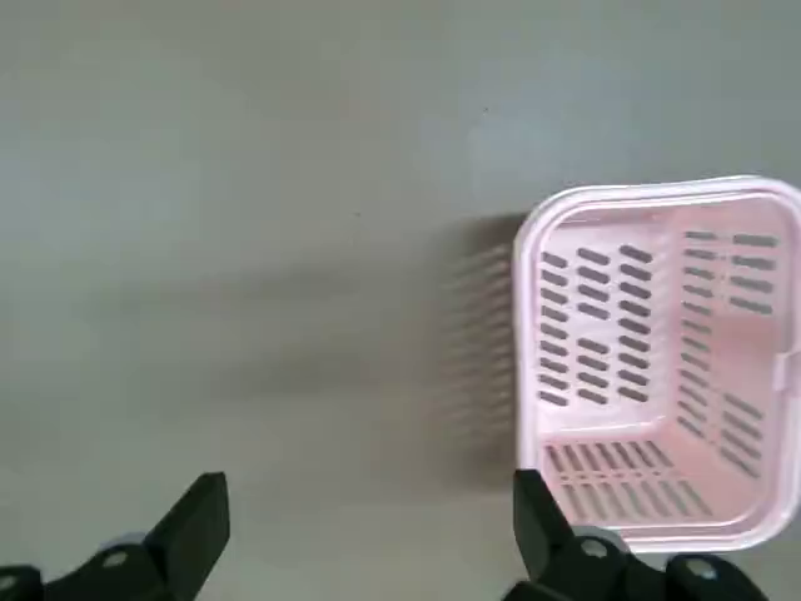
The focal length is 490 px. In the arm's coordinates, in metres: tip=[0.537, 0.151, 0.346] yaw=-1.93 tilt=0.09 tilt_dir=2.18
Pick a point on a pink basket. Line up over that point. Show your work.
Pink basket: at (657, 293)
Going straight down, the gripper lands at: (411, 293)
Error right in the image ≈ 0.244 m
Error up in the image ≈ 0.000 m
Image right, in the arm's axes = (cos(yaw), sin(yaw)) = (cos(-1.93), sin(-1.93)) = (-0.352, -0.936)
Image up, in the arm's axes = (-sin(yaw), cos(yaw)) = (0.936, -0.352)
Move = error right · image right + error up · image up = 0.244 · (-0.352, -0.936) + 0.000 · (0.936, -0.352) = (-0.086, -0.228) m
Target = tip + move = (0.537, 0.151) + (-0.086, -0.228) = (0.451, -0.077) m
Distance to move = √((-0.086)² + (-0.228)²) = 0.244 m
Lined up before moving (within 0.02 m)? 0.244 ≥ 0.02, so no
